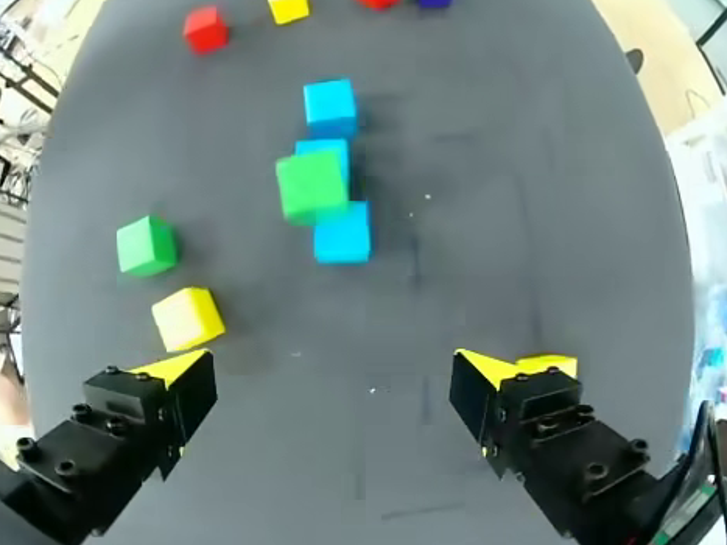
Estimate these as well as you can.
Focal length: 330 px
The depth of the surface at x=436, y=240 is 20.7 cm.
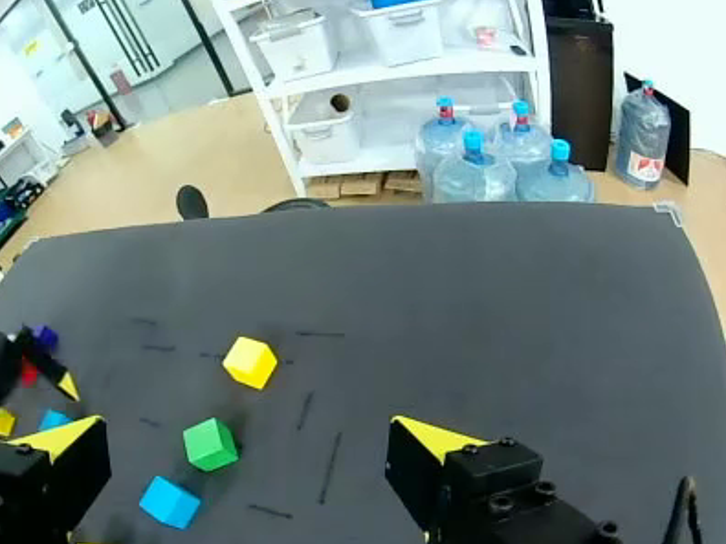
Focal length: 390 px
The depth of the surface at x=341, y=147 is 156.0 cm.
